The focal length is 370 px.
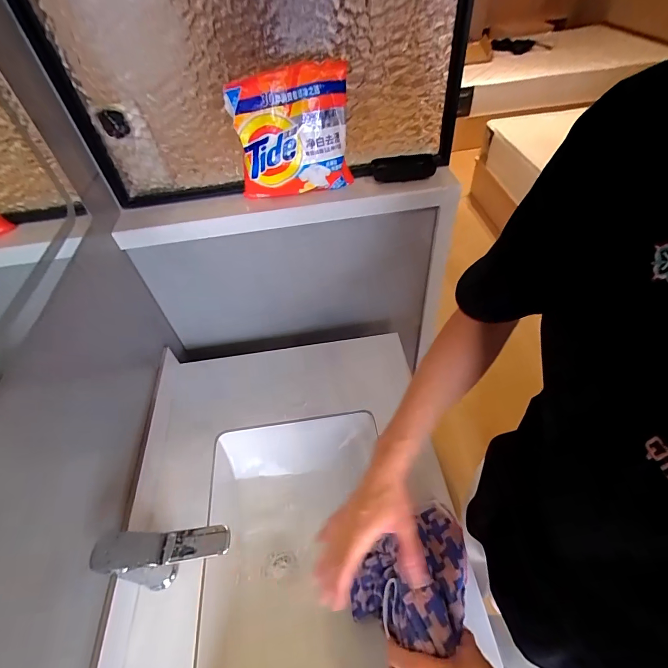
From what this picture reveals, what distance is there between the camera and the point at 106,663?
1.557 feet

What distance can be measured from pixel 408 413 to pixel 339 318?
15.96 inches

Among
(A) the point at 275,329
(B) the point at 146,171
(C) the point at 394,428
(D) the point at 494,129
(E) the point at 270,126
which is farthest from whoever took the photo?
(D) the point at 494,129

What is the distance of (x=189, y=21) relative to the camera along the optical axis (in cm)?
48.2

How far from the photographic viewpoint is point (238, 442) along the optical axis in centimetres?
70.0

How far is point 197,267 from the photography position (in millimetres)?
687

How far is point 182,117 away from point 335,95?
238 millimetres

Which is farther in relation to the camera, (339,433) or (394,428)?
(339,433)

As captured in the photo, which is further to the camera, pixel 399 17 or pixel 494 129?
pixel 494 129

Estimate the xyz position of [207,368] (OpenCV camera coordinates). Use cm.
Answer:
(-26.5, 7.3, 78.1)

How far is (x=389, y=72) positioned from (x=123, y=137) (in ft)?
1.387

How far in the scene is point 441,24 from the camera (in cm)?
52.1

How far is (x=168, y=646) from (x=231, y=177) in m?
0.721

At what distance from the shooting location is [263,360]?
79.5 centimetres

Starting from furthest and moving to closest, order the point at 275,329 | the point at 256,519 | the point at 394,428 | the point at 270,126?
the point at 275,329
the point at 256,519
the point at 270,126
the point at 394,428

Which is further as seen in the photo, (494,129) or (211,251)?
(494,129)

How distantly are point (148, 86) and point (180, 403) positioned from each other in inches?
20.92

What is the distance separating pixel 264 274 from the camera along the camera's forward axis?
726 mm

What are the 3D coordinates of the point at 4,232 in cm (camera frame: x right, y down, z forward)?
(-56.1, -17.2, 63.3)

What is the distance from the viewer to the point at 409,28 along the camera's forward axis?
512 millimetres

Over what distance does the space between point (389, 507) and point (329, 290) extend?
17.74 inches

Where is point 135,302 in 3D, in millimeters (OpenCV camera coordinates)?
(-380, -61, 714)

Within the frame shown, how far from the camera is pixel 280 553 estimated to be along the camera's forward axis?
661 millimetres
